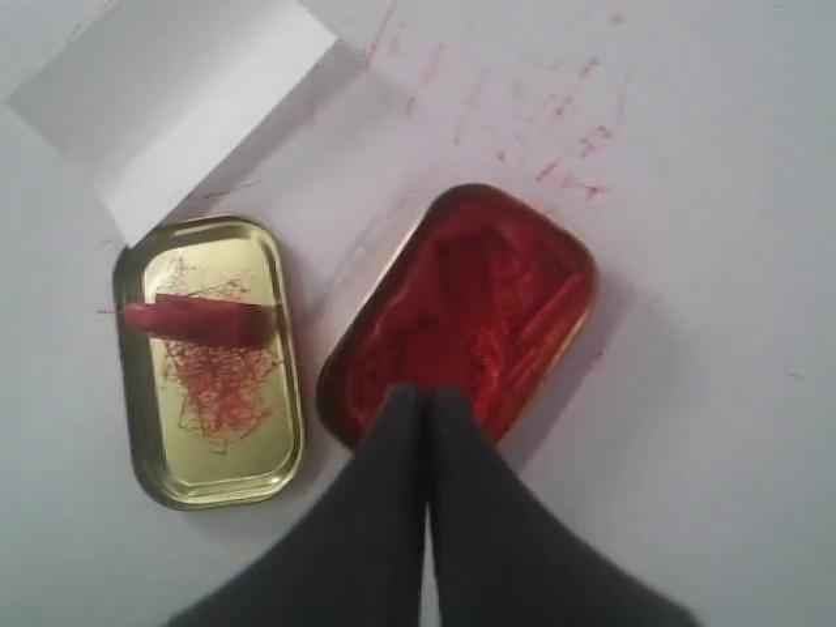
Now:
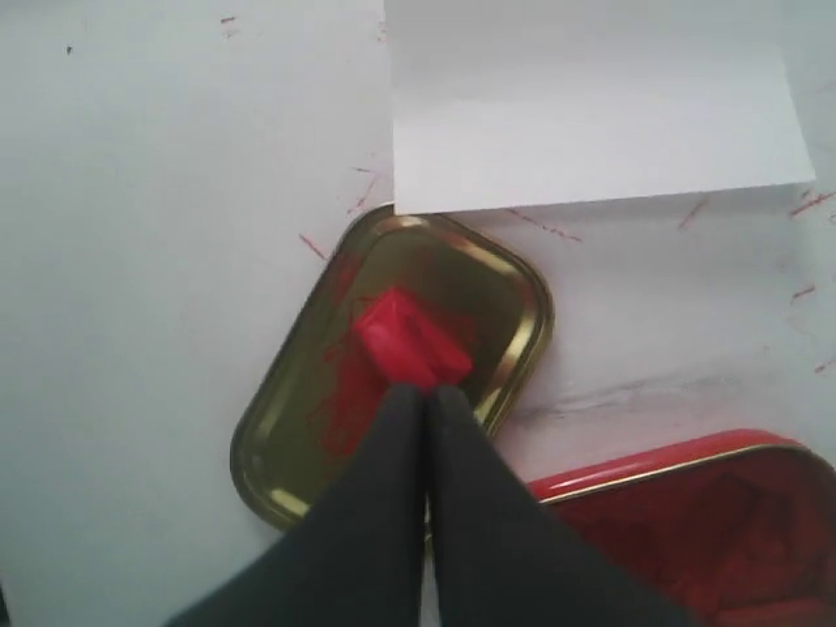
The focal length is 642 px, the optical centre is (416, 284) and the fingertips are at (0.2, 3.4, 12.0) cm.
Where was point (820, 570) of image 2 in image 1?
[551, 251]
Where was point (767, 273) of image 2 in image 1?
[381, 111]
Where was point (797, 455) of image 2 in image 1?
[461, 193]
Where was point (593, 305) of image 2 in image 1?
[297, 211]
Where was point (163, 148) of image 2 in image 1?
out of view
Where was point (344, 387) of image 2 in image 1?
[186, 385]
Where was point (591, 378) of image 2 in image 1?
[332, 256]
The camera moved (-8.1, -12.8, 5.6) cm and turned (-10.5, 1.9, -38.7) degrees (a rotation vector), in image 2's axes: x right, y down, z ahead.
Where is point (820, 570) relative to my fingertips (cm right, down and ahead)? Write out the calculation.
Match in image 1: (551, 251)
Lens distortion: small
Without the rotation = (551, 251) rotated by (10.5, -1.9, 38.7) degrees = (561, 227)
Parallax in y = 227 - 570 = -343 px
Pixels from centre = 227 - 284 = -57 px
Depth = (focal length × move down - pixels from centre × move ahead) / parallax = (642 × (-12.8) - (-57) × 5.6) / (-343) = (-8217.6 - (-319.2)) / (-343) = -7898.4 / (-343) = 23.0 cm
Right of the camera ≈ 14.3 cm
Down from the camera ≈ 10.2 cm
Offset = (right, down, depth) - fingertips = (14.3, 10.2, 23.0) - (0.2, 3.4, 12.0) = (14.1, 6.8, 11.0) cm
Between the fingers? no
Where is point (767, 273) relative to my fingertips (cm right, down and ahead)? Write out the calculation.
Match in image 1: (381, 111)
Lens distortion: small
Without the rotation = (381, 111) rotated by (10.5, -1.9, 38.7) degrees = (522, -4)
Parallax in y = -4 - 273 = -277 px
Pixels from centre = -4 - 284 = -288 px
Depth = (focal length × move down - pixels from centre × move ahead) / parallax = (642 × (-12.8) - (-288) × 5.6) / (-277) = (-8217.6 - (-1612.8)) / (-277) = -6604.8 / (-277) = 23.8 cm
Right of the camera ≈ 12.8 cm
Down from the camera ≈ -0.4 cm
Offset = (right, down, depth) - fingertips = (12.8, -0.4, 23.8) - (0.2, 3.4, 12.0) = (12.6, -3.8, 11.8) cm
Between the fingers? no
